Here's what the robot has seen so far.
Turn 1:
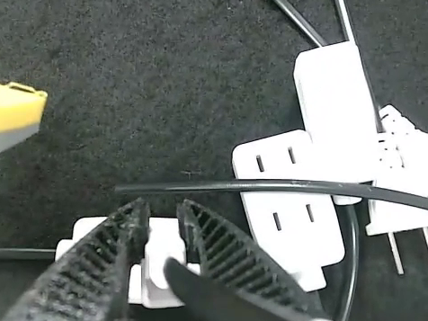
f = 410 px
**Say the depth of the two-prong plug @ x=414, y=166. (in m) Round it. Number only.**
0.16

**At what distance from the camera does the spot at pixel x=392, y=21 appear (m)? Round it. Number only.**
0.18

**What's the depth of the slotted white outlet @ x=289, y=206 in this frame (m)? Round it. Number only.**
0.14

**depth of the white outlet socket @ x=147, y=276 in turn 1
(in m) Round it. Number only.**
0.12

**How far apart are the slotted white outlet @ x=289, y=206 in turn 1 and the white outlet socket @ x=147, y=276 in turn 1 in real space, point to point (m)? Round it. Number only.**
0.06

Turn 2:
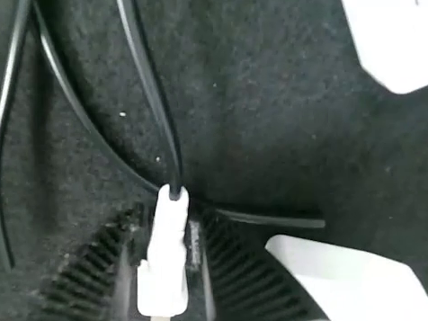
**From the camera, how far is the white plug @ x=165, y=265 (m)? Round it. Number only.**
0.12

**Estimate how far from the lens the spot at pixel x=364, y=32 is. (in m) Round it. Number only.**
0.09

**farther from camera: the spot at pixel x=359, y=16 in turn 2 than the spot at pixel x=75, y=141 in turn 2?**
No.

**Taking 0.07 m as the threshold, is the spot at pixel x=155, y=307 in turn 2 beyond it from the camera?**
Yes.

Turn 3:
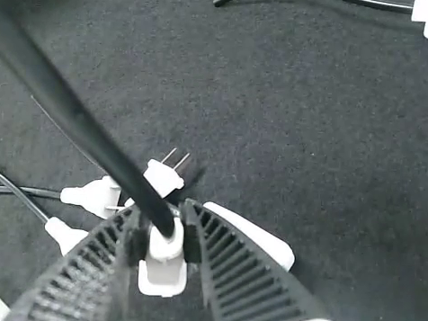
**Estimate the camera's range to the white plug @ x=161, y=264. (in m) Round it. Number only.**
0.12

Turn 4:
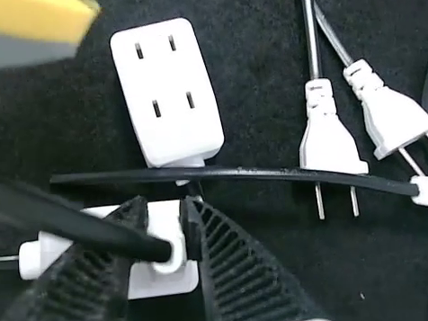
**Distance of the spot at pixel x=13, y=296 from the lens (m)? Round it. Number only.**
0.14

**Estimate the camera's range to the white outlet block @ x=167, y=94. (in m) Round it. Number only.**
0.14

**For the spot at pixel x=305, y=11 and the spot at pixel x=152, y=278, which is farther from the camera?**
spot at pixel x=305, y=11

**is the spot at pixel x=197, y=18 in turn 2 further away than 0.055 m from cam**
Yes.

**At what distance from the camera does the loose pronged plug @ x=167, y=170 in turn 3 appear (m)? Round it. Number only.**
0.22

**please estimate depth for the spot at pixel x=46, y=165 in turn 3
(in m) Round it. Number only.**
0.27

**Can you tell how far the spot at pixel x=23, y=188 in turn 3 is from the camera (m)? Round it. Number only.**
0.26

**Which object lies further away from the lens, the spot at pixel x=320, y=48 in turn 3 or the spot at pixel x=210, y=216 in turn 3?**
spot at pixel x=320, y=48 in turn 3

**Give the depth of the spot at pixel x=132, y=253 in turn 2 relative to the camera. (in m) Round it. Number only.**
0.11

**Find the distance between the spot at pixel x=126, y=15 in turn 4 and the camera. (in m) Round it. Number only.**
0.16

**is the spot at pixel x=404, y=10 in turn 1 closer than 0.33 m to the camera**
Yes.

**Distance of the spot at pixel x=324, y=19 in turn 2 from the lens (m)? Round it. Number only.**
0.10

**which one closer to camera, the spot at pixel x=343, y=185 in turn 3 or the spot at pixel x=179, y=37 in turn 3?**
spot at pixel x=343, y=185 in turn 3

